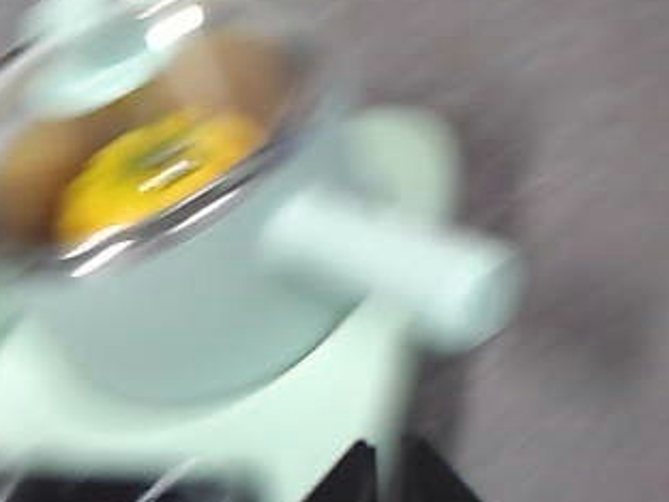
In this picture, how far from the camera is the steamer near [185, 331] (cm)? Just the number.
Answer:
34.0
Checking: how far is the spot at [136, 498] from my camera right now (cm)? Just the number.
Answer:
35.0
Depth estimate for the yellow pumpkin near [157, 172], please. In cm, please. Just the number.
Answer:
39.1
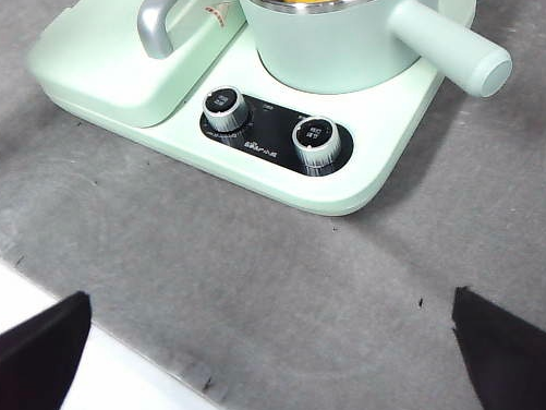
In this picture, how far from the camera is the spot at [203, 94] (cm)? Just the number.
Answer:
42.0
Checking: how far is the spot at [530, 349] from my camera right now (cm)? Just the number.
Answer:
9.1
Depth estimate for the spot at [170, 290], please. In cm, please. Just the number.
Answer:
39.6
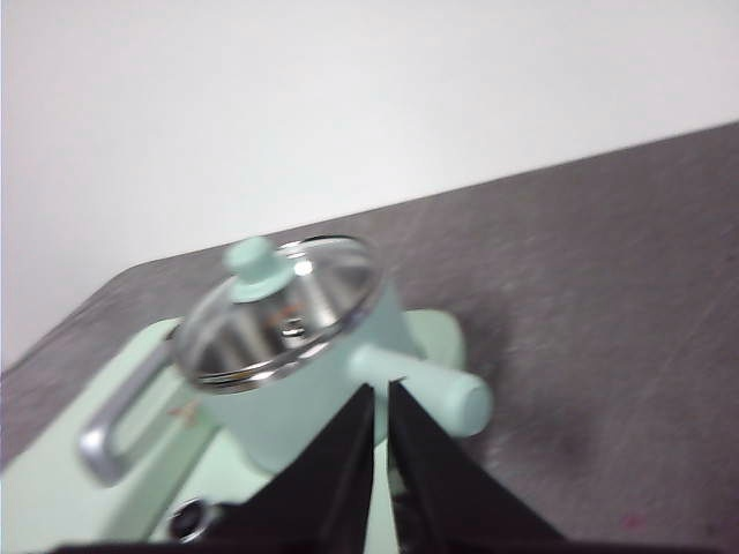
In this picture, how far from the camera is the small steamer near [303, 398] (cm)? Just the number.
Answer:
30.3
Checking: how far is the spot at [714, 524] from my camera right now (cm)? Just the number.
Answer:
27.1
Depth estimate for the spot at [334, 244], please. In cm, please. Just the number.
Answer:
39.7
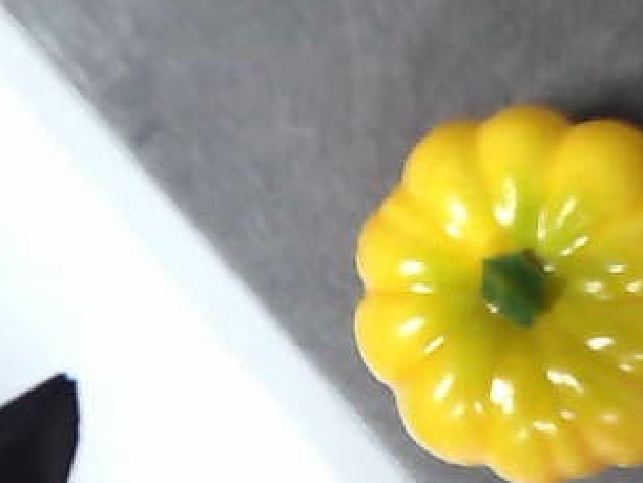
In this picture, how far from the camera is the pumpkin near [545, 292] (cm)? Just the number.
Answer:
18.4
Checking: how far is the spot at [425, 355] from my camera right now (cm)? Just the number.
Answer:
19.2
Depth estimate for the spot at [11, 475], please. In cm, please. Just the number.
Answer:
10.8
